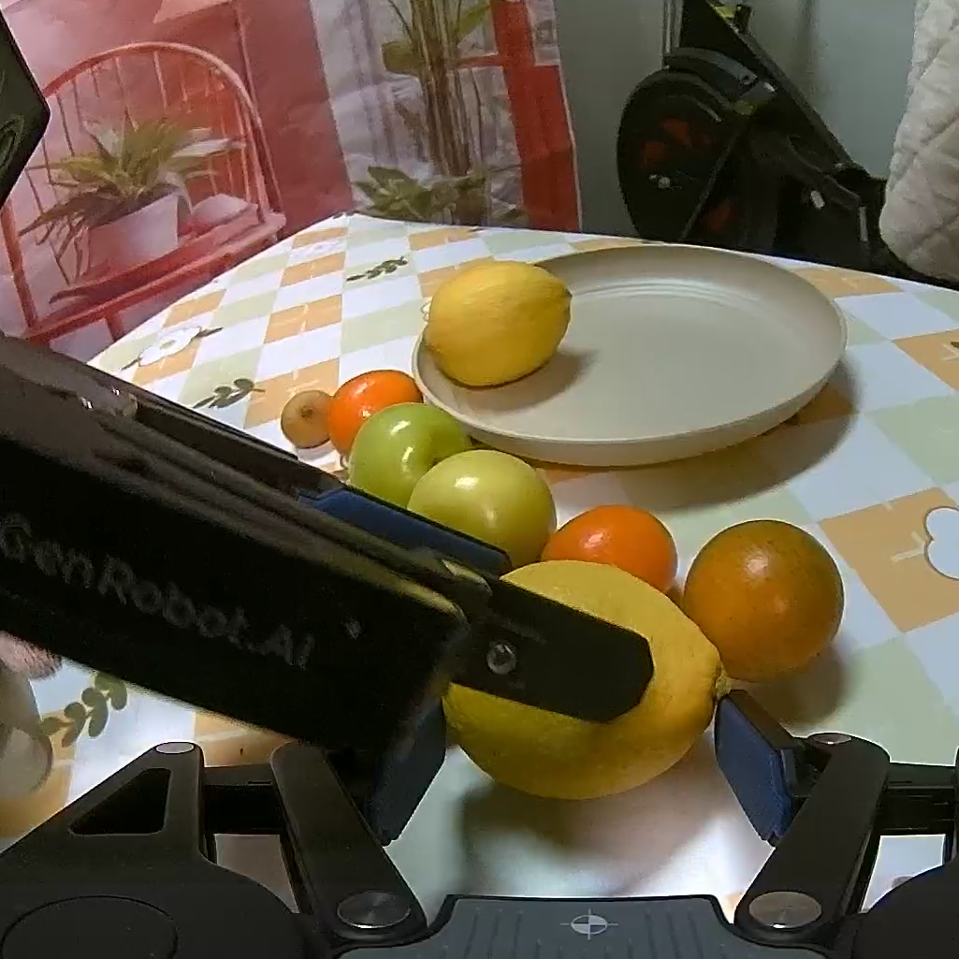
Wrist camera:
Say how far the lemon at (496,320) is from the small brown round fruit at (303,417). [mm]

about 97 mm

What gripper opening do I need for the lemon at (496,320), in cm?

about 6.3 cm

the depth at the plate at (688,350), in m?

about 0.318 m

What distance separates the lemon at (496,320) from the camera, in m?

about 0.286 m

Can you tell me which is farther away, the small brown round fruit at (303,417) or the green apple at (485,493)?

the small brown round fruit

